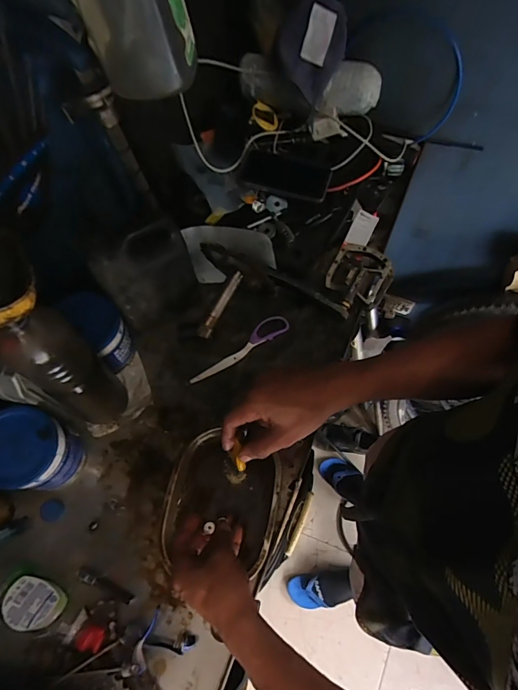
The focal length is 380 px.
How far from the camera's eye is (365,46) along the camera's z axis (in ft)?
2.45

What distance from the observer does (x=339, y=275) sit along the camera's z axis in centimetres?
69.7

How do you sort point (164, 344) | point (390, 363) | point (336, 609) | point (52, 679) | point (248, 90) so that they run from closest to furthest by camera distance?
point (390, 363)
point (52, 679)
point (164, 344)
point (248, 90)
point (336, 609)

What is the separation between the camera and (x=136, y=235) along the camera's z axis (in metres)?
0.54

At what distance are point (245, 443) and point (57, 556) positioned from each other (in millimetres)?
338

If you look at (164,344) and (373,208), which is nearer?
(164,344)

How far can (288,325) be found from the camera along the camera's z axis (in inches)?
25.68

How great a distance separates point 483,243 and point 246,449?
83.3 centimetres

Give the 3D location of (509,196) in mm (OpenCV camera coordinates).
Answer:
(533, -305, 810)

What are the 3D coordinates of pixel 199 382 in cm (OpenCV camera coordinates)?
(-9.1, 6.8, 63.0)

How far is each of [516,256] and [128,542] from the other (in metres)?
0.98

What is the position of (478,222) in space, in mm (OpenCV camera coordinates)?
(510, -273, 884)

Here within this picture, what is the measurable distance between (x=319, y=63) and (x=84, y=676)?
0.98 meters

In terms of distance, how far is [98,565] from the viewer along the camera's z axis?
20.57 inches

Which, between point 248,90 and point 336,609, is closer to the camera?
point 248,90

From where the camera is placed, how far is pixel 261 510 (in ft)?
1.81

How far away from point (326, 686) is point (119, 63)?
20.86 inches

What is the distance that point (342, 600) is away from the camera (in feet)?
3.79

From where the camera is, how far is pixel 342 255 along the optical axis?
66.9 cm

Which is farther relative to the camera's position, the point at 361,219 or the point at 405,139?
the point at 405,139

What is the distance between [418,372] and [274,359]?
0.27 metres

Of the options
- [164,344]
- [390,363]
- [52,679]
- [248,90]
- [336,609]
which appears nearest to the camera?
[390,363]

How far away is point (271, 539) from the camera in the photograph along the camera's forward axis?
496mm
